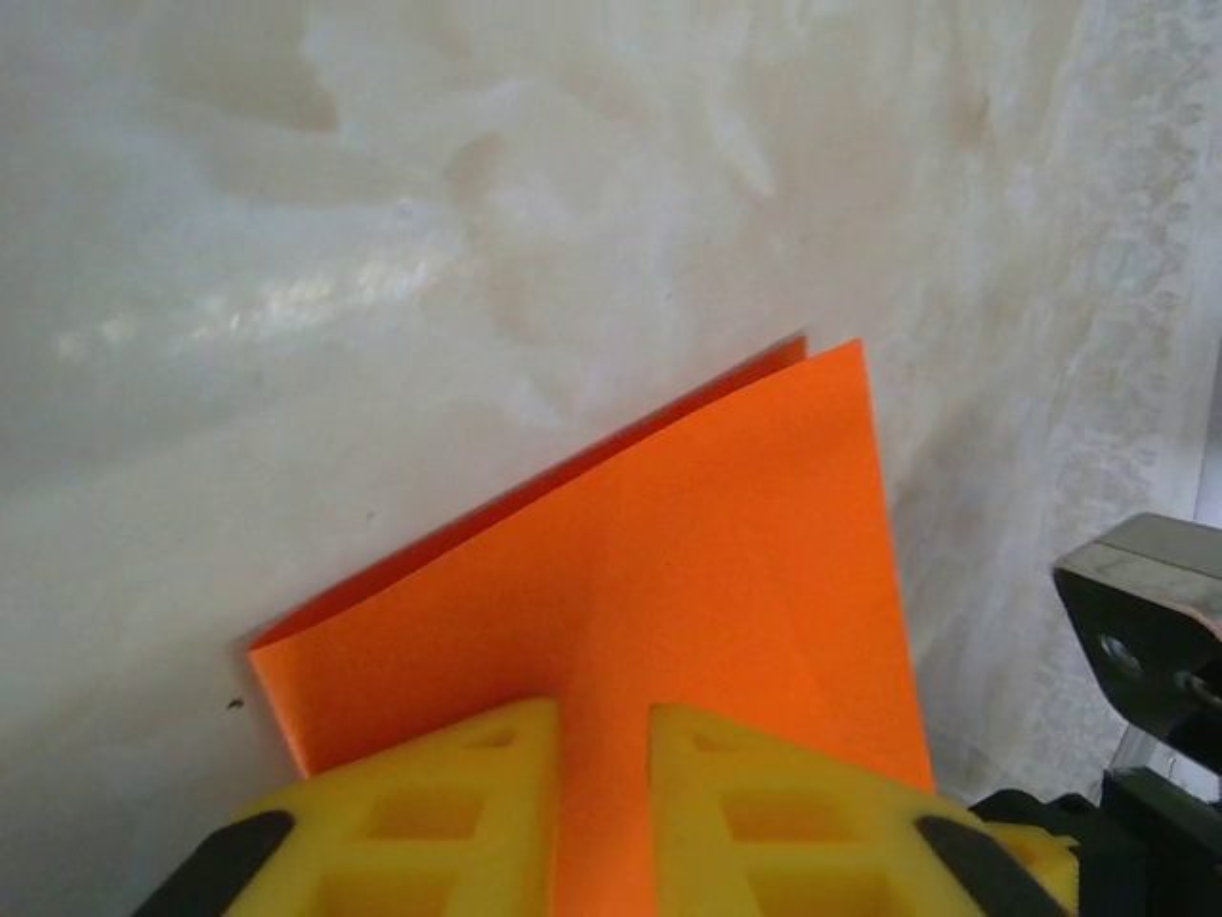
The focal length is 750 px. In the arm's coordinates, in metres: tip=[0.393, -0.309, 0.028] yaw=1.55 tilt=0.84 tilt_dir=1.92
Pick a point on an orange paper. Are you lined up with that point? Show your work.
Orange paper: pixel (669, 518)
Spot straight below the gripper: (565, 718)
Error right in the picture ~ 0.018 m
Error up in the picture ~ 0.024 m
Picture right, in the arm's axes = (cos(yaw), sin(yaw)) = (cos(1.55), sin(1.55)) = (0.021, 1.000)
Picture up, in the arm's axes = (-sin(yaw), cos(yaw)) = (-1.000, 0.021)
Move = error right * picture right + error up * picture up = 0.018 * (0.021, 1.000) + 0.024 * (-1.000, 0.021) = (-0.024, 0.019) m
Goal = tip + move = (0.393, -0.309) + (-0.024, 0.019) = (0.369, -0.290) m
Distance to move = sqrt((-0.024)**2 + 0.019**2) = 0.031 m
Lined up (within 0.02 m)? 0.031 >= 0.02, so no
